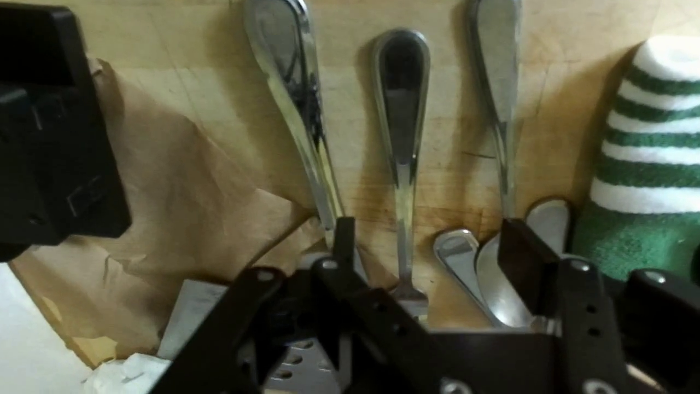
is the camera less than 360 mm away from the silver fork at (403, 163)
yep
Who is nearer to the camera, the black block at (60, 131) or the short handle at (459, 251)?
Comparing the black block at (60, 131) with the short handle at (459, 251), the nearer to the camera is the black block.
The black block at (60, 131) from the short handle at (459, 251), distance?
The vector from the black block at (60, 131) to the short handle at (459, 251) has a length of 182 mm.
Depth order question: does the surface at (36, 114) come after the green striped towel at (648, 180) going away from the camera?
nope
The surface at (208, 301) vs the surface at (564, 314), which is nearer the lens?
Looking at the surface at (208, 301) and the surface at (564, 314), the camera sits closer to the surface at (564, 314).
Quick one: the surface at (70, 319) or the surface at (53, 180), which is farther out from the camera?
In this photo, of the surface at (53, 180) and the surface at (70, 319), the more distant one is the surface at (70, 319).
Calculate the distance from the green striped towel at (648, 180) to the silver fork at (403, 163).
The silver fork at (403, 163) lies at a distance from the green striped towel at (648, 180) of about 99 mm.
